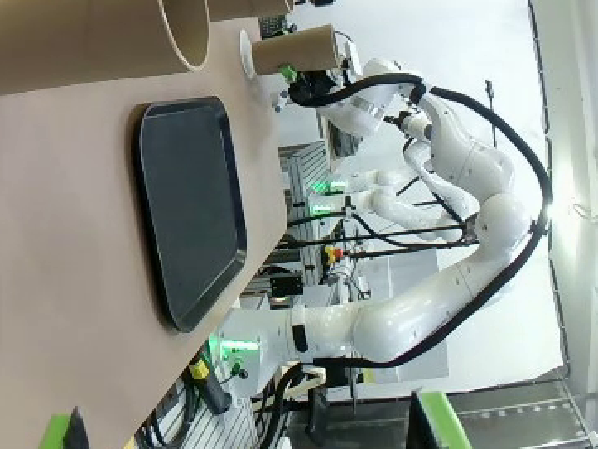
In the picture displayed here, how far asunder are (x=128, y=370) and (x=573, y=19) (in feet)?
14.091

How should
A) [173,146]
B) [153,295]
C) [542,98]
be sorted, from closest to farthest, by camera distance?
[153,295], [173,146], [542,98]

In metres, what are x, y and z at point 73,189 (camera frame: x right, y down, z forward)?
(-0.193, -0.029, 0.491)

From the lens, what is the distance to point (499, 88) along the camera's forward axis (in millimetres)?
3936

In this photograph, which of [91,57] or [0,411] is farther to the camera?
[0,411]

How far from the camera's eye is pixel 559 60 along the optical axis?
3.968 metres

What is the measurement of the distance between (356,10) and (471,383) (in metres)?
2.738

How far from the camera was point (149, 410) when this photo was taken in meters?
0.595

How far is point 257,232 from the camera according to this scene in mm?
1195

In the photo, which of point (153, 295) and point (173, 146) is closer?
point (153, 295)

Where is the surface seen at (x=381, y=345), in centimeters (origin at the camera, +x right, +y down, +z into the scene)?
(15.6, 22.5, 110.2)

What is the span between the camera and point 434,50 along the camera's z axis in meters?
3.891

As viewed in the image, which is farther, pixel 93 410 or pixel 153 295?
pixel 153 295

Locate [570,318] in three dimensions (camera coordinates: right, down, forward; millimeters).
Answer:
(2075, 722, 4239)

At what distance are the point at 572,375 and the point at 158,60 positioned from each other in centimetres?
456.6

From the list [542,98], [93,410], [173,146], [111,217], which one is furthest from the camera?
[542,98]

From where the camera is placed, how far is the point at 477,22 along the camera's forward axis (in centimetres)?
381.4

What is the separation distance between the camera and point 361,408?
4137 millimetres

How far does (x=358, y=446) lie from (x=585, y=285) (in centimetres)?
205.7

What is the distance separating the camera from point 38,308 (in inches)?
16.74

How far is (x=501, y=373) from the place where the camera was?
4.146m

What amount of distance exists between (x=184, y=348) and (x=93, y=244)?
0.787ft

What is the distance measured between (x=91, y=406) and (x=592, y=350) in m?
4.285
